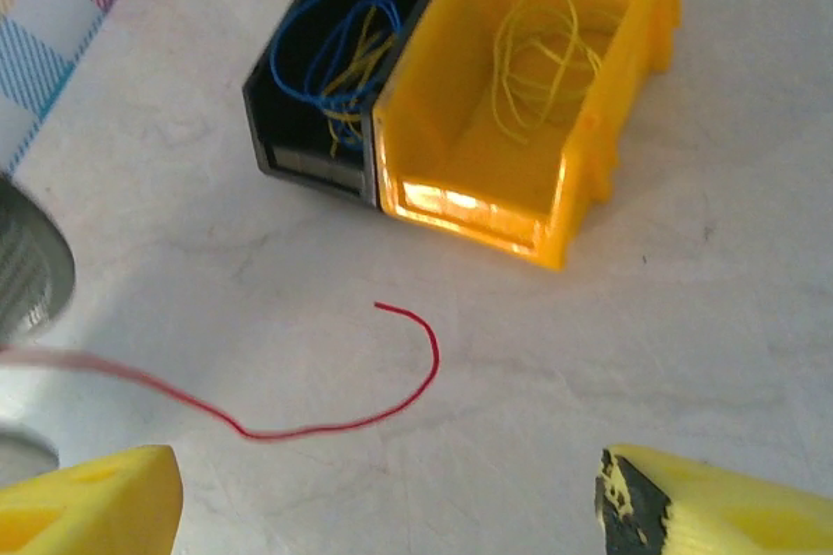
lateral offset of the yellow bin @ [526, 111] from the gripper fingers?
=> Right 9.1 cm
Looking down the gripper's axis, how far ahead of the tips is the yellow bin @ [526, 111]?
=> 29.1 cm
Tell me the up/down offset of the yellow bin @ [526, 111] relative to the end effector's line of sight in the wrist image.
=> Up 0.8 cm
